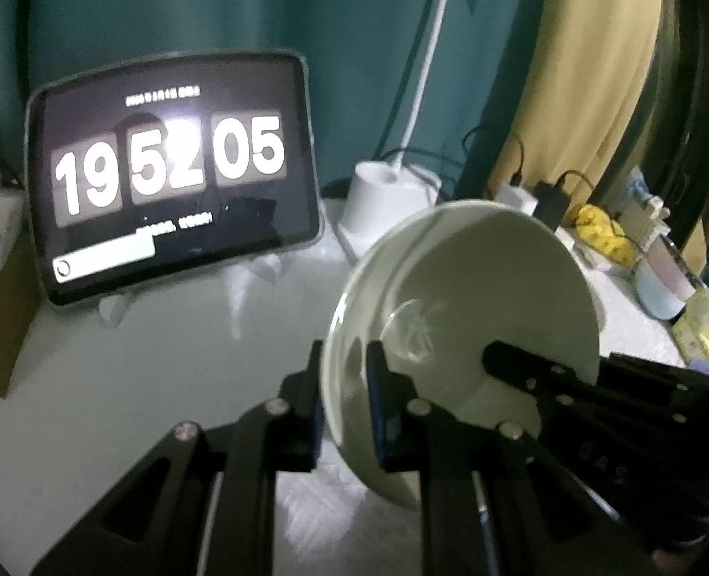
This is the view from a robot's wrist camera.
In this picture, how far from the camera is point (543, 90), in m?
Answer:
0.238 m
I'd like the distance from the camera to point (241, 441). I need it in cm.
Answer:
6.3 cm
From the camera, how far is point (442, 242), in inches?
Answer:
5.3 in
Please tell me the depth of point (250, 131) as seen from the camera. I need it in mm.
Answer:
203 mm
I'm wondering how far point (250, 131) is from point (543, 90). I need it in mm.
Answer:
325 mm
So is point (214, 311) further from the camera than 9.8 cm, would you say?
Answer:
Yep
